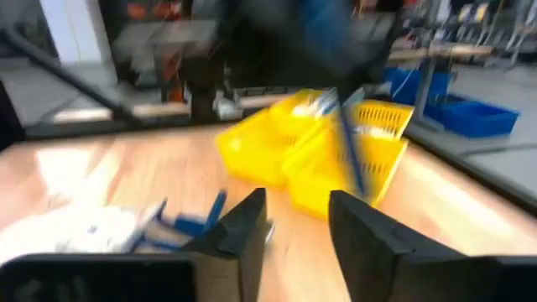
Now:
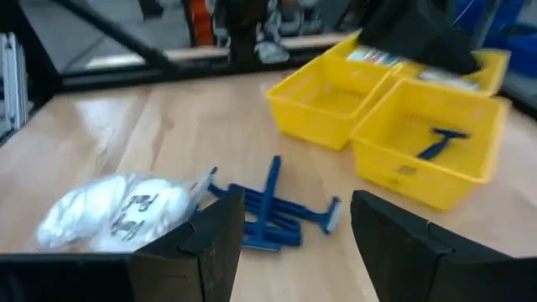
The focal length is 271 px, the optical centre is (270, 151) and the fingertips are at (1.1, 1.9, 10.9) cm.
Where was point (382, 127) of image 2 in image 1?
[312, 164]
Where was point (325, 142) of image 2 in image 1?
[267, 178]
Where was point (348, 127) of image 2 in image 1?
[285, 164]
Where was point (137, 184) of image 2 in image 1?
[88, 216]
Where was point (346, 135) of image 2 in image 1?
[282, 171]
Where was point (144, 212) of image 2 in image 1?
[92, 239]
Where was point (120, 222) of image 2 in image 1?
[68, 246]
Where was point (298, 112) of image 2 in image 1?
[242, 153]
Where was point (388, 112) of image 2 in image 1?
[318, 153]
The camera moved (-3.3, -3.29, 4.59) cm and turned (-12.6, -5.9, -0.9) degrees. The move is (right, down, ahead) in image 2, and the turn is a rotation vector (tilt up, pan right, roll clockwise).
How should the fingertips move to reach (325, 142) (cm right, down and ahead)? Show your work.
In image 1: (267, 178)
Lens distortion: small
Corrected for the turn = (267, 178) rotated by (12.6, 5.9, 0.9) degrees = (295, 118)
Disparity in x = 295 − 325 = -30 px
Pixels from centre = 295 − 270 = 25 px
Depth = (focal length × move right − pixels from centre × move ahead) / disparity = (271 × (-3.3) − 25 × 4.59) / (-30) = (-894.3 − 114.75) / (-30) = -1009.05 / (-30) = 33.6 cm
Right of the camera = (x − centre x) × depth / focal length = (325 − 270) × 33.6 / 271 = 6.8 cm
Down from the camera = (y − centre y) × depth / focal length = (142 − 151) × 33.6 / 271 = -1.1 cm
From the fingertips = (right, down, depth) − fingertips = (6.8, -1.1, 33.6) − (1.1, 1.9, 10.9) = (5.7, -3.0, 22.7) cm
Between the fingers? no
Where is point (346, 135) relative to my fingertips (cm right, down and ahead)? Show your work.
In image 1: (282, 171)
Lens distortion: small
Corrected for the turn = (282, 171) rotated by (12.6, 5.9, 0.9) degrees = (311, 111)
Disparity in x = 311 − 346 = -35 px
Pixels from centre = 311 − 270 = 41 px
Depth = (focal length × move right − pixels from centre × move ahead) / disparity = (271 × (-3.3) − 41 × 4.59) / (-35) = (-894.3 − 188.19) / (-35) = -1082.49 / (-35) = 30.9 cm
Right of the camera = (x − centre x) × depth / focal length = (346 − 270) × 30.9 / 271 = 8.7 cm
Down from the camera = (y − centre y) × depth / focal length = (135 − 151) × 30.9 / 271 = -1.8 cm
From the fingertips = (right, down, depth) − fingertips = (8.7, -1.8, 30.9) − (1.1, 1.9, 10.9) = (7.6, -3.7, 20.0) cm
Between the fingers? no
